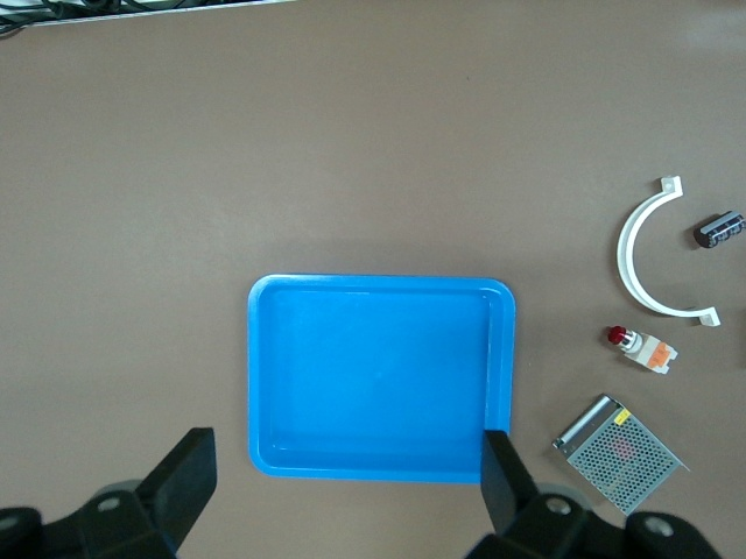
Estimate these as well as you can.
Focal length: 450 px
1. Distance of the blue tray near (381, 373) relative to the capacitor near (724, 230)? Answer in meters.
about 0.46 m
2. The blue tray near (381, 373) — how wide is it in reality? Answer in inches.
about 13 in
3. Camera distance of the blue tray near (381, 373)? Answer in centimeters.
about 60 cm
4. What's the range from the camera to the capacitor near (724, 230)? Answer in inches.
about 22 in
